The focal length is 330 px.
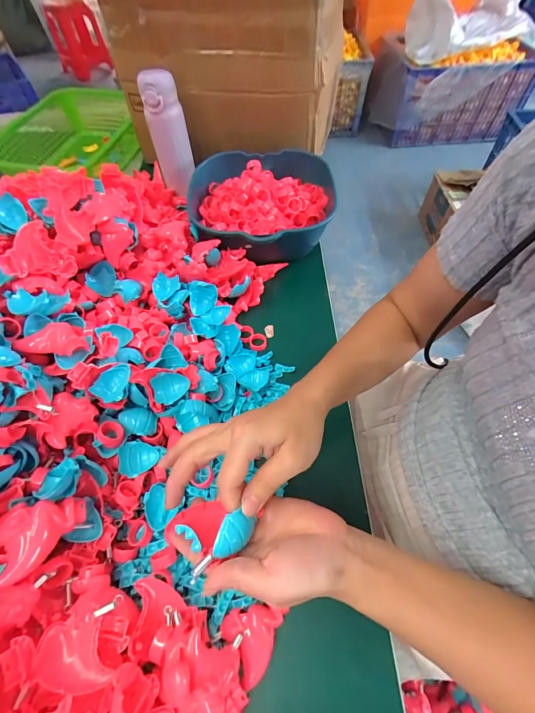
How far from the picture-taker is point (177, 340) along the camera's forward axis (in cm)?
45.5

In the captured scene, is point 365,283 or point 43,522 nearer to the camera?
point 43,522

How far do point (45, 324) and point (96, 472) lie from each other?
0.188m

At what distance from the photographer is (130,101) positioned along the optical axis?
26.18 inches

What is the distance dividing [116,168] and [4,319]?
0.921 ft

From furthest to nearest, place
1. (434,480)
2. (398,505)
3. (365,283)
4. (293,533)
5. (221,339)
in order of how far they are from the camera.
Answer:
(365,283)
(221,339)
(398,505)
(434,480)
(293,533)

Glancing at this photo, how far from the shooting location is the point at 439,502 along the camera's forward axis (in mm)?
346

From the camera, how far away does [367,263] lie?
1.621 metres

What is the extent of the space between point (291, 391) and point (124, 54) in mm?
746

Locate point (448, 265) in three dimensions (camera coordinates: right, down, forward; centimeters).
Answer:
(17.2, -8.6, 31.1)

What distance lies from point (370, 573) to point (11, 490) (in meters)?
0.320

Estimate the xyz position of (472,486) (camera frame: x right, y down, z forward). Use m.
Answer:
(0.197, 0.124, 0.314)

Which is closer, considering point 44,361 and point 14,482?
point 14,482

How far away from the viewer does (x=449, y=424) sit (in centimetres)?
34.6

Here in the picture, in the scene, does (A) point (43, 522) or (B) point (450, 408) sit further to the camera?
(B) point (450, 408)

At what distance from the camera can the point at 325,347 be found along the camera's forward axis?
49.0cm

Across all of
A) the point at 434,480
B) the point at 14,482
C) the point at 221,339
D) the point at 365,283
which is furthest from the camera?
the point at 365,283

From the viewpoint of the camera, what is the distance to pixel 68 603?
0.294m

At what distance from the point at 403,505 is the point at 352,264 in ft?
4.643

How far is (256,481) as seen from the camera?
26.2cm

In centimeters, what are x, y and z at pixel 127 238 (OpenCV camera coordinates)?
(-20.3, -17.1, 47.6)

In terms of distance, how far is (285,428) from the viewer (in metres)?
0.263

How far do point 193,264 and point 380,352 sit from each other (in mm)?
302
